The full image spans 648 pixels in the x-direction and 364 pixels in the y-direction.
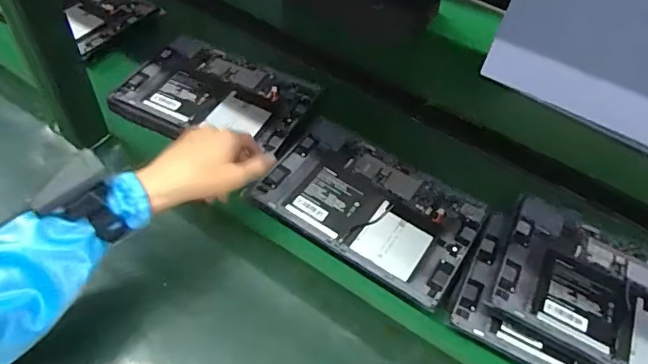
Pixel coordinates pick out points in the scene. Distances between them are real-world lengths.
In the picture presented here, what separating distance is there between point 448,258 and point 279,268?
7.65 inches

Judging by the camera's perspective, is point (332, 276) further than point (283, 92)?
No

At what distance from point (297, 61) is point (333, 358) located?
49.6 cm

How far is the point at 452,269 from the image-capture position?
562 mm

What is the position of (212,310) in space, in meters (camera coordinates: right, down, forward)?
(-0.122, 0.141, 0.546)

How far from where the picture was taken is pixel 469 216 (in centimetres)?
60.9

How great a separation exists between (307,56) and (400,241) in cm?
39.3

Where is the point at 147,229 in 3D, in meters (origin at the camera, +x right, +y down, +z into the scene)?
(-0.207, 0.055, 0.582)

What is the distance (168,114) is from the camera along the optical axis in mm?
694

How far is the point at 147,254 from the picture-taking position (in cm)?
57.2

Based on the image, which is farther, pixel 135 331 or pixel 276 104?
pixel 276 104

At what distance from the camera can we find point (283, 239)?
585mm

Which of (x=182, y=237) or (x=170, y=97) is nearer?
(x=182, y=237)

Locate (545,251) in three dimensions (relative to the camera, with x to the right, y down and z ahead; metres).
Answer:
(0.244, 0.076, 0.547)

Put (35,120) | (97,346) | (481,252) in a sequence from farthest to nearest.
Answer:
1. (35,120)
2. (481,252)
3. (97,346)

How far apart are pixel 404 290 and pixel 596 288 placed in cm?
20.2

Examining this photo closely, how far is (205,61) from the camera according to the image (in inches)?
30.00

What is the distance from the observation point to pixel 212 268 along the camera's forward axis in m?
0.569

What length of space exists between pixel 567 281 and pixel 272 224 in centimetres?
33.0

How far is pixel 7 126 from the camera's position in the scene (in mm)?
691

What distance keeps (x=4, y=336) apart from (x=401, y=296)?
37.8 cm

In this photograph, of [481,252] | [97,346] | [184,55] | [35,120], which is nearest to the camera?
[97,346]

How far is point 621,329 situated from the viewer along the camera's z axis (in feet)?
1.641
